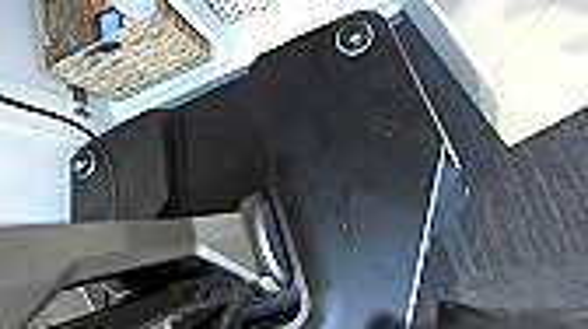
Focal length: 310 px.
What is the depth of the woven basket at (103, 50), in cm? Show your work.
True size ≈ 36.3 cm
Edge pixels: (47, 50), (208, 50)
Size in pixels = 208 - 47 = 161 px
Depth = focal length * true size / size in pixels = 310 * 36.3 / 161 = 69.9 cm
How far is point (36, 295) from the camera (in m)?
0.147
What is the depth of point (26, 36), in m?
0.686
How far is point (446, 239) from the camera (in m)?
0.623
